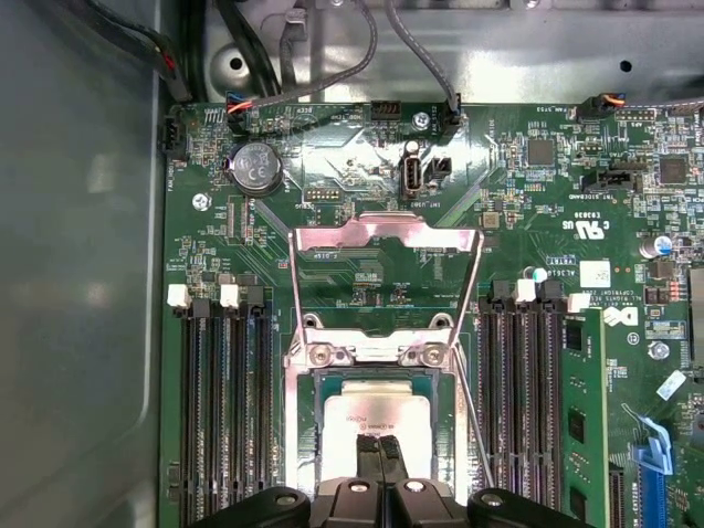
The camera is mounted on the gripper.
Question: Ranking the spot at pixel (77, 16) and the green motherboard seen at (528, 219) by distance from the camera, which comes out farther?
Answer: The green motherboard seen at (528, 219)

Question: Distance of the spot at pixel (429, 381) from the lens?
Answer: 17.7 cm

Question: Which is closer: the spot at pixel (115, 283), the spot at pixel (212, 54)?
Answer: The spot at pixel (115, 283)

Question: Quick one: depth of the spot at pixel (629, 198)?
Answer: 18.9 cm

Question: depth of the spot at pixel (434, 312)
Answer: 18.5 cm

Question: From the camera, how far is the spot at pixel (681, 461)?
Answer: 16.3 cm

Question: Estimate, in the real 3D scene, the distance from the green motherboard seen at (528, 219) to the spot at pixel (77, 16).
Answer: 17.4 cm

